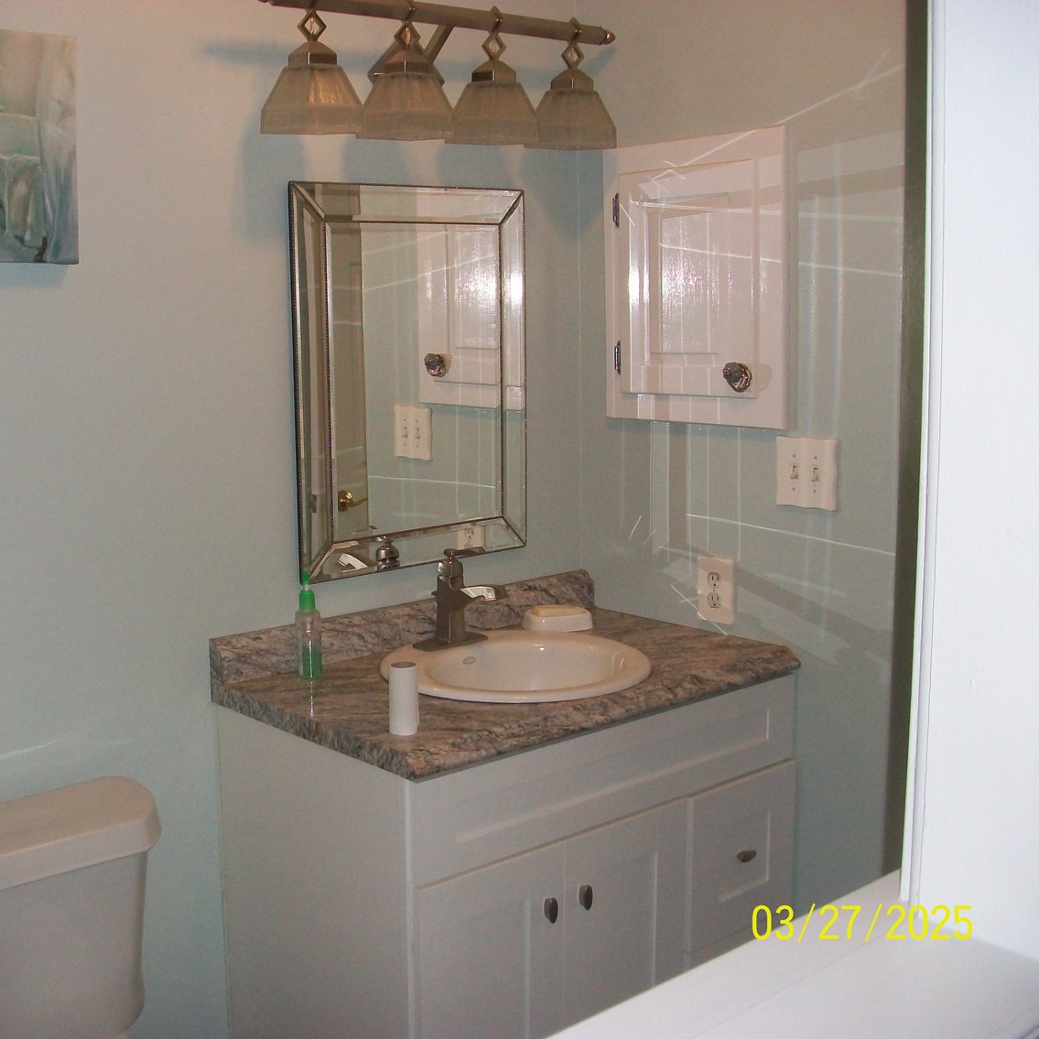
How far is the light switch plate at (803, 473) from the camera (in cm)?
240.2
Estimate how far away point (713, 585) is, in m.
2.595
